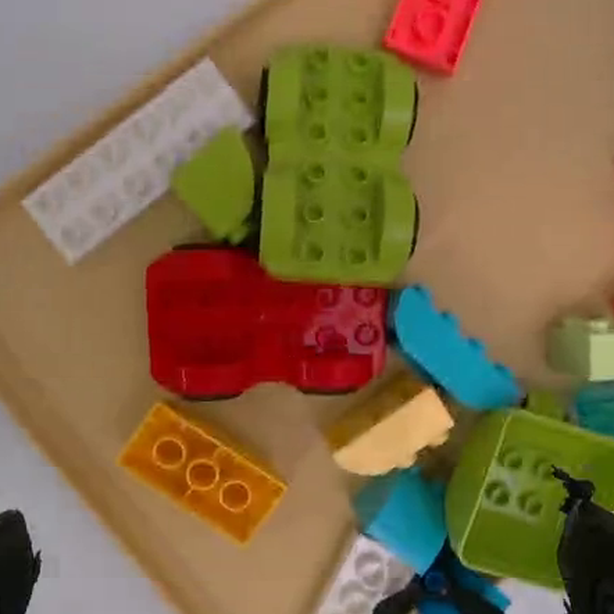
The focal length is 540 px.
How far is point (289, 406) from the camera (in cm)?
24.3
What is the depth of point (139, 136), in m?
0.220
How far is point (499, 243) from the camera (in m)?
0.244
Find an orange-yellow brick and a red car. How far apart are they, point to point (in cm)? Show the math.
Orange-yellow brick: at (202, 471), depth ≈ 22.3 cm
Red car: at (204, 321), depth ≈ 21.1 cm
Gap across the image ≈ 6.1 cm
Depth gap = 22.3 - 21.1 = 1.2 cm
Distance = sqrt(gap across the image^2 + depth gap^2) = sqrt(6.1^2 + 1.2^2) = 6.2 cm
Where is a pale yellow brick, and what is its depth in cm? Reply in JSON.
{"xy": [389, 425], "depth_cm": 21.5}
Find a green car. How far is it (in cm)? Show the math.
Position in the image: (338, 160)
Edge pixels: (336, 282), (344, 47)
Size in pixels = sqrt((344 - 336)^2 + (282 - 47)^2) = 235 px
Actual size ≈ 9.3 cm
Distance = focal length * actual size / size in pixels = 540 * 9.3 / 235 = 21.4 cm
